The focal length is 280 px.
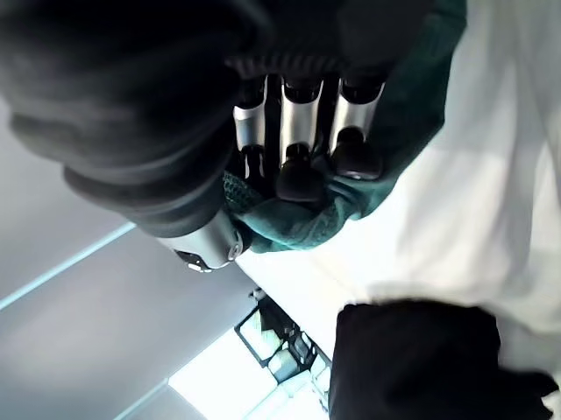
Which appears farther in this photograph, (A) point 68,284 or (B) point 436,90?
(A) point 68,284

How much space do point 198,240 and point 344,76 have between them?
0.231 feet

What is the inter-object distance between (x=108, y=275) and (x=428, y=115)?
111.4 centimetres

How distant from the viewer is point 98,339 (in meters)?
1.055

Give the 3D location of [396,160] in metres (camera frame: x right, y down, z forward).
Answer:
(0.058, -0.028, 0.125)

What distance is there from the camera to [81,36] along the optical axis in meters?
0.038

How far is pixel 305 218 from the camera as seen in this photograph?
13.4 centimetres

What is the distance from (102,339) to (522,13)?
1324 millimetres

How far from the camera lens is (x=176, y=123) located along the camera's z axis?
0.174 ft

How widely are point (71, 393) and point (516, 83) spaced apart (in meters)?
1.475

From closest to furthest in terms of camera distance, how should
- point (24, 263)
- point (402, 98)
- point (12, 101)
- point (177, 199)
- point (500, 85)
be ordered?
point (12, 101), point (177, 199), point (402, 98), point (500, 85), point (24, 263)

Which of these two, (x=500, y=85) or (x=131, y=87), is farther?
(x=500, y=85)

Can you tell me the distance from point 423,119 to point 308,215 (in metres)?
0.068

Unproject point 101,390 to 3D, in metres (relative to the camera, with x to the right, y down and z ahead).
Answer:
(-0.675, 0.682, 1.125)

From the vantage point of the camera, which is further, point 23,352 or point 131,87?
point 23,352

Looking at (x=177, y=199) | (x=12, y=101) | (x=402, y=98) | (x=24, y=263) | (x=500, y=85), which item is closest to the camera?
(x=12, y=101)

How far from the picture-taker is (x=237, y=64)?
0.209 feet

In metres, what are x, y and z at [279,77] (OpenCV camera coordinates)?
(0.005, -0.056, 0.106)

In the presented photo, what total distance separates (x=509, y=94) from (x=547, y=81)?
0.019m

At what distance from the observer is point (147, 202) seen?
2.53 inches

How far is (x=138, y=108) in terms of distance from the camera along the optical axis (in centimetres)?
4.8

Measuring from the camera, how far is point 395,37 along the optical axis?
0.071 meters

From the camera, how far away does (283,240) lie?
12.9 cm
